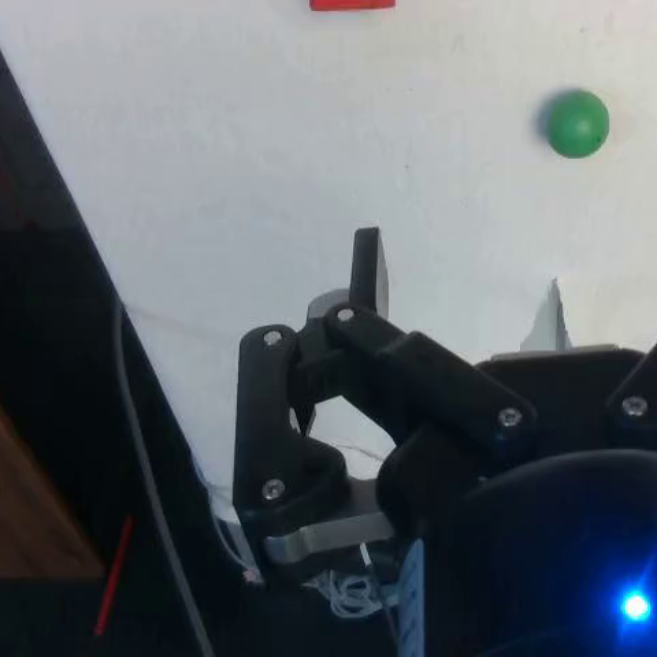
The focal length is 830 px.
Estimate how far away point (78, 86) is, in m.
0.578
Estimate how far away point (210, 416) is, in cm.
84.6
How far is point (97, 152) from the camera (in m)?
0.617
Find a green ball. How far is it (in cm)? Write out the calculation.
Position in the image: (579, 115)
Edges: (578, 91), (578, 158)
Span in the image = 158 - 91 = 67 px
Real span ~ 4.3 cm
Distance from the camera = focal length * real span / span in the image = 830 * 4.3 / 67 = 53.3 cm
